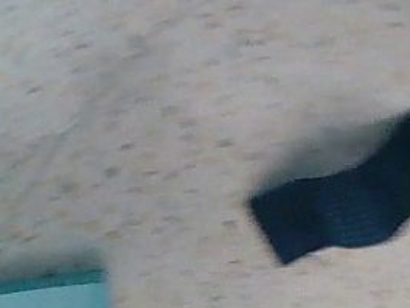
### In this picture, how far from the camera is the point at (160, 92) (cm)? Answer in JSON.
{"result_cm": 18.7}

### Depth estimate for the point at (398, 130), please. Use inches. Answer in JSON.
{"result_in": 7.8}

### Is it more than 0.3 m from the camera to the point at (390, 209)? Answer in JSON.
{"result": false}

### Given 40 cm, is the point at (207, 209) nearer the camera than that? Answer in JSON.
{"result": true}

